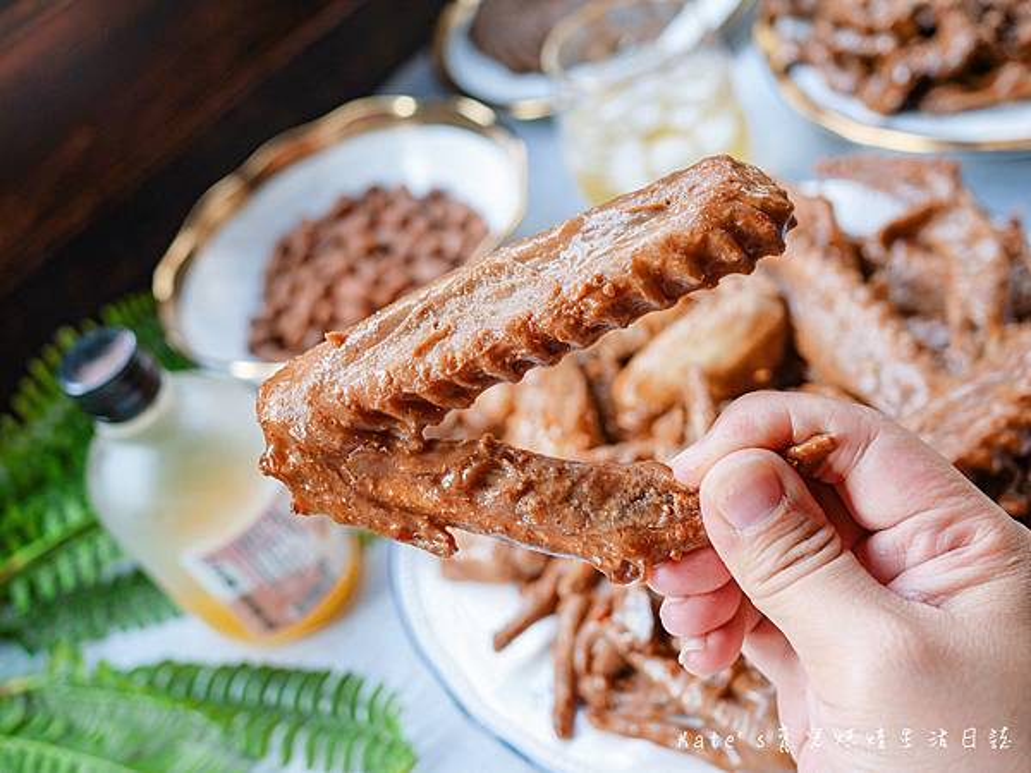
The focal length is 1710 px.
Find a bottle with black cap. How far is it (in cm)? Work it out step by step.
Position in the image: (203, 493)
Edge pixels: (76, 346), (313, 627)
Span in pixels = √((313 − 76)² + (627 − 346)²) = 368 px
Real span ≈ 12.1 cm
Depth = focal length × real span ÷ span in pixels = 1710 × 12.1 ÷ 368 = 56.2 cm
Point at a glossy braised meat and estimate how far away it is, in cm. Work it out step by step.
Position in the image: (495, 342)
Edge pixels: (305, 512), (789, 203)
Span in pixels = √((789 − 305)² + (512 − 203)²) = 574 px
Real span ≈ 13.5 cm
Depth = focal length × real span ÷ span in pixels = 1710 × 13.5 ÷ 574 = 40.2 cm
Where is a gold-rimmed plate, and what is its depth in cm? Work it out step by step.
Position in the image: (308, 189)
Edge pixels: (160, 299), (494, 114)
Span in pixels = √((494 − 160)² + (299 − 114)²) = 382 px
Real span ≈ 16.3 cm
Depth = focal length × real span ÷ span in pixels = 1710 × 16.3 ÷ 382 = 73.0 cm
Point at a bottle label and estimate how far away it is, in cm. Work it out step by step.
Position in the image: (274, 567)
Edge pixels: (205, 588), (351, 543)
Span in pixels = √((351 − 205)² + (588 − 543)²) = 153 px
Real span ≈ 5.1 cm
Depth = focal length × real span ÷ span in pixels = 1710 × 5.1 ÷ 153 = 57.0 cm
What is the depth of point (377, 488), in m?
0.418
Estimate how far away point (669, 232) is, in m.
0.372
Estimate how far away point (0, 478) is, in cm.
64.4
